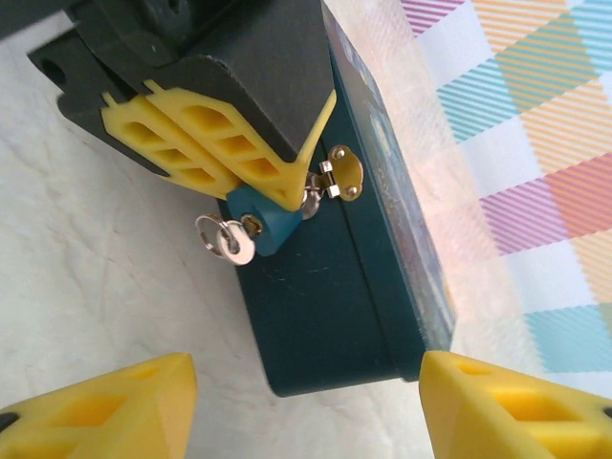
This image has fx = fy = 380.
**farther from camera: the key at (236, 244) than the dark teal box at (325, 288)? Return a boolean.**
false

